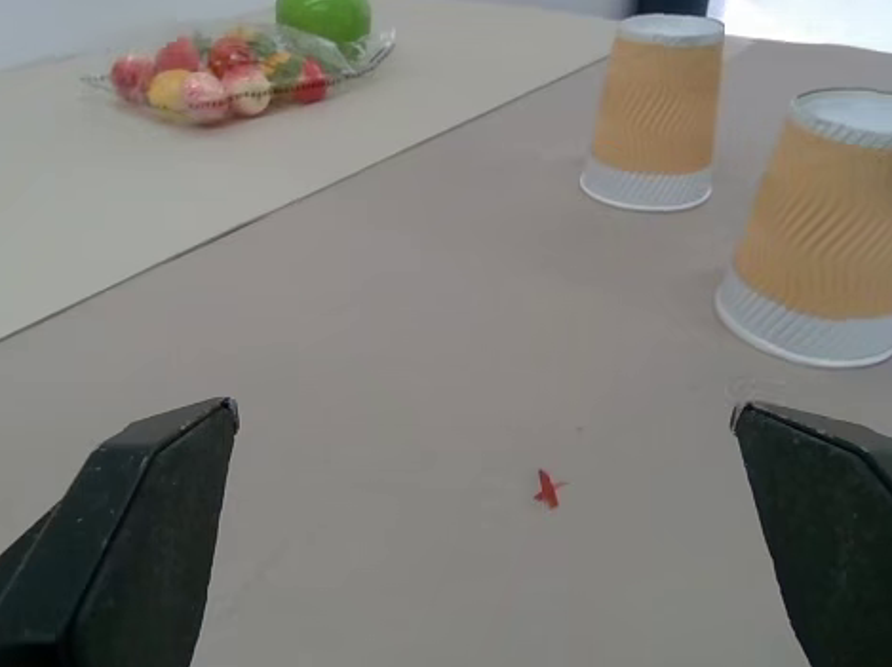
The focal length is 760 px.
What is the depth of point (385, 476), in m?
0.243
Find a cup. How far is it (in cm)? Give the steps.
Location: (655, 130)
Opposite edges: (643, 209), (661, 16)
Size in the image = sqrt((661 - 643)^2 + (209 - 16)^2) = 194 px
Physical size ≈ 10.1 cm
Depth = focal length * physical size / size in the image = 760 * 10.1 / 194 = 39.6 cm
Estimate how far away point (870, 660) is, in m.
0.073
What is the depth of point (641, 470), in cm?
24.3
